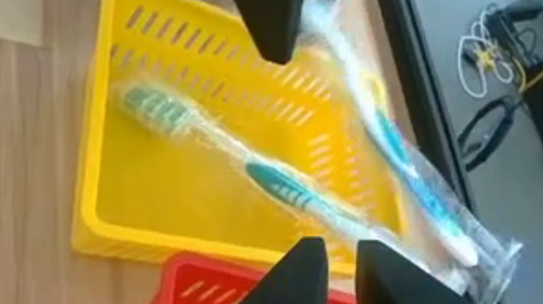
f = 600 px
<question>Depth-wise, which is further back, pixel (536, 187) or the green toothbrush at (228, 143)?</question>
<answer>pixel (536, 187)</answer>
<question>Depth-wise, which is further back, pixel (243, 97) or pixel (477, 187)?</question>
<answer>pixel (477, 187)</answer>
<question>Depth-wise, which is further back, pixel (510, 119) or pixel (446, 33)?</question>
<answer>pixel (446, 33)</answer>
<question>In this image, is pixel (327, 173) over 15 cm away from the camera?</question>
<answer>yes</answer>
